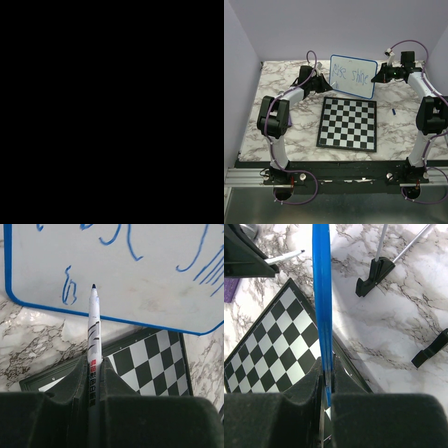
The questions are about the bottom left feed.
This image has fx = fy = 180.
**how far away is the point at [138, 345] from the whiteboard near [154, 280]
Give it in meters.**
approx. 0.115 m

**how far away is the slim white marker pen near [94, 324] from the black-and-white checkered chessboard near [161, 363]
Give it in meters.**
approx. 0.224 m

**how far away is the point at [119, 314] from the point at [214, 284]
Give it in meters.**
approx. 0.121 m

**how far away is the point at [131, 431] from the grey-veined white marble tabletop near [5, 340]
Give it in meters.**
approx. 0.193 m

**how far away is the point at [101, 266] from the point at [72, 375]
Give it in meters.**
approx. 0.121 m

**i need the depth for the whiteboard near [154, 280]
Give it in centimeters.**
approx. 20.5 cm

